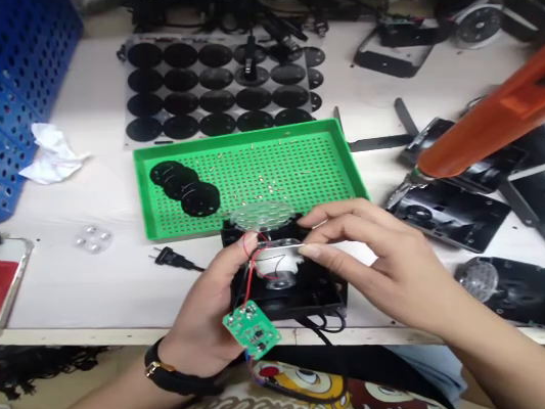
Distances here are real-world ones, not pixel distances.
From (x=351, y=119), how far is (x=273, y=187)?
0.148 m

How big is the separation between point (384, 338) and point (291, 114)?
1.185 feet

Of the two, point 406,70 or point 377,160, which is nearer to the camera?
point 377,160

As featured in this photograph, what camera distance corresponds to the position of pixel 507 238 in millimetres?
394

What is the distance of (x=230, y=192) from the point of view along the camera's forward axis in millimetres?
388

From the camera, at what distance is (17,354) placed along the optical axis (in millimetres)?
562

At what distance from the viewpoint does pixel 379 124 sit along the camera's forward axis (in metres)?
0.432

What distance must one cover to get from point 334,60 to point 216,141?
233 millimetres

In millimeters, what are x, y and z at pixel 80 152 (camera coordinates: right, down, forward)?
(-249, -89, 414)

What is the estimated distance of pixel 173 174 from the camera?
1.300ft

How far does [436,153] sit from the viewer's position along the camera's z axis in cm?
24.7

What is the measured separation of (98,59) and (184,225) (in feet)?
1.150

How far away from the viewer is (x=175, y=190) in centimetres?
38.7

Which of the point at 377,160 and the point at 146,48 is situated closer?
the point at 377,160

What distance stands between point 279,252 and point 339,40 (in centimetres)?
44.0

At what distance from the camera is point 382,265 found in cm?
21.7

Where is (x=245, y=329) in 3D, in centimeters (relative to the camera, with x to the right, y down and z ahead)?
(-1.7, 10.4, 19.9)

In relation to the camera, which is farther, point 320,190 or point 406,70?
point 406,70

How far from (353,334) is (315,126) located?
12.24 inches

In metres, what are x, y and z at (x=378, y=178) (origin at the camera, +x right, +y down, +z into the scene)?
(0.123, -0.039, 0.408)

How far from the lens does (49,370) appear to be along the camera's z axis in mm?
725
